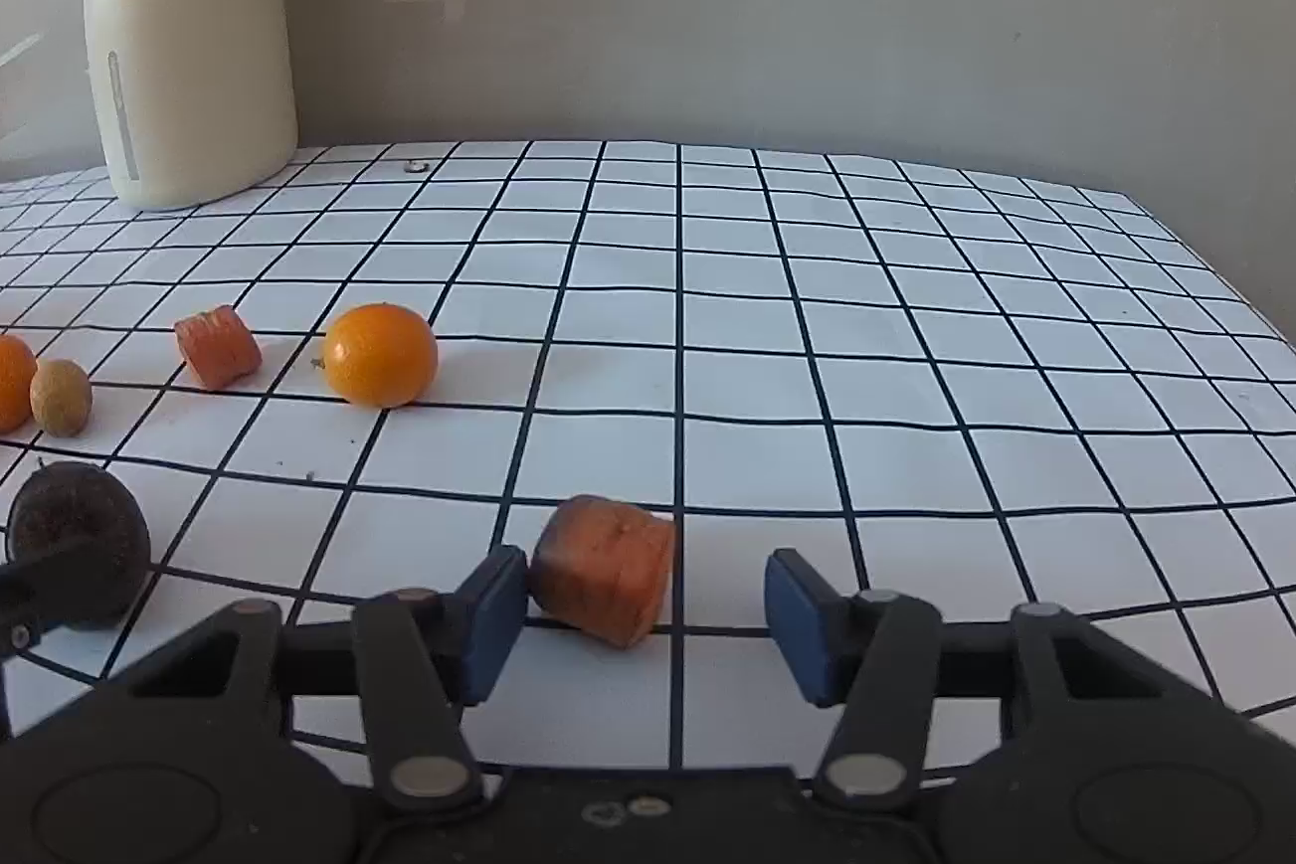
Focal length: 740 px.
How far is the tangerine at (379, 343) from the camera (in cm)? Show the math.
Real size ≈ 3.2 cm
Endpoints: (379, 303), (379, 407)
Size in pixels = 407 - 303 = 104 px
Depth = focal length * real size / size in pixels = 740 * 3.2 / 104 = 22.8 cm
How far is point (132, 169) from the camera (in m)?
0.344
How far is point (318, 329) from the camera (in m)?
0.266
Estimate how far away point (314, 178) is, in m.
0.403
